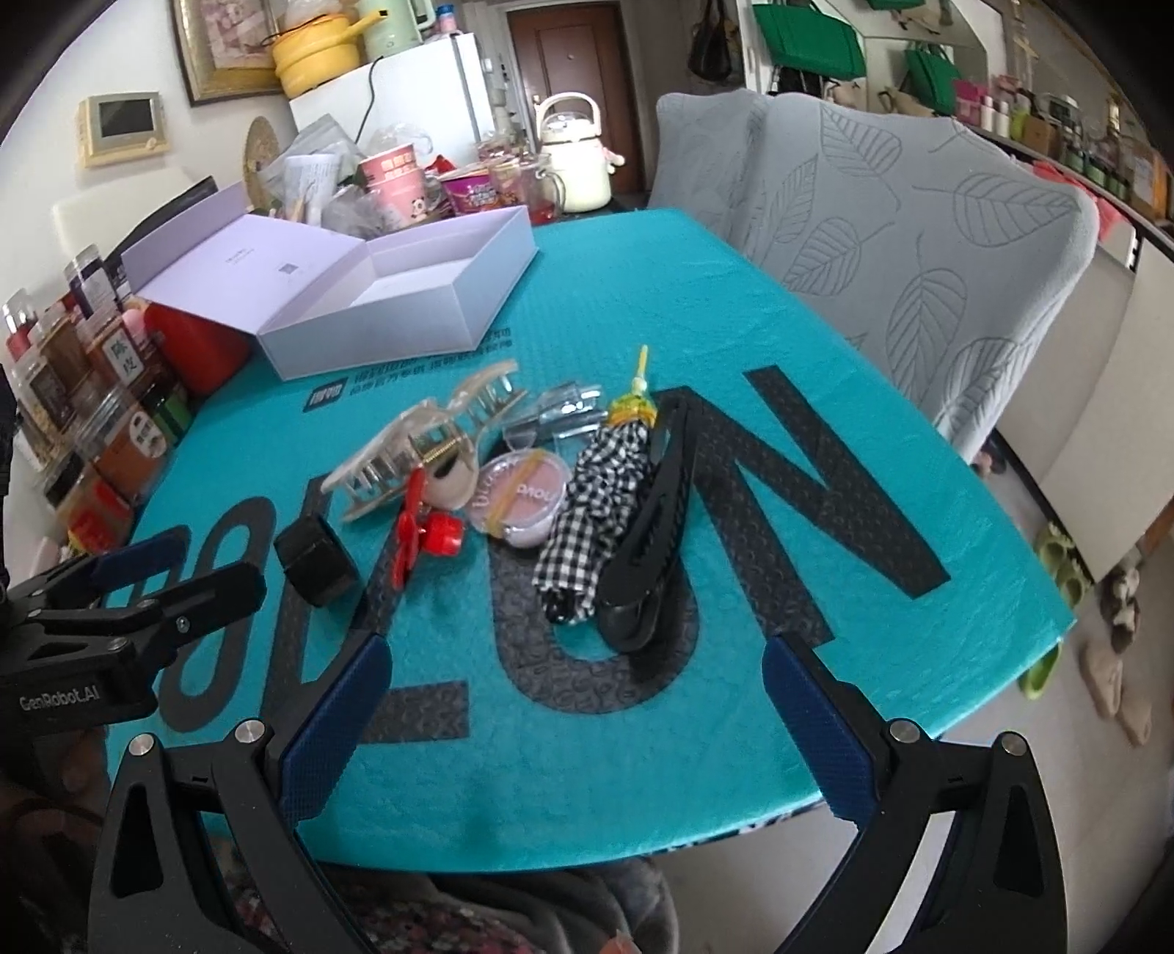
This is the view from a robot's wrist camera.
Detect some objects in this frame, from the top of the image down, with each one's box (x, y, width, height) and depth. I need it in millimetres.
- white kettle: [536, 92, 89, 122], 498 mm
- lavender cardboard box: [123, 183, 413, 197], 396 mm
- clear plastic hair clip: [322, 360, 205, 162], 204 mm
- black hair clip: [596, 396, 101, 257], 147 mm
- round pink powder compact: [467, 450, 105, 99], 206 mm
- red plastic clip: [390, 467, 74, 124], 194 mm
- small black box: [274, 515, 85, 92], 172 mm

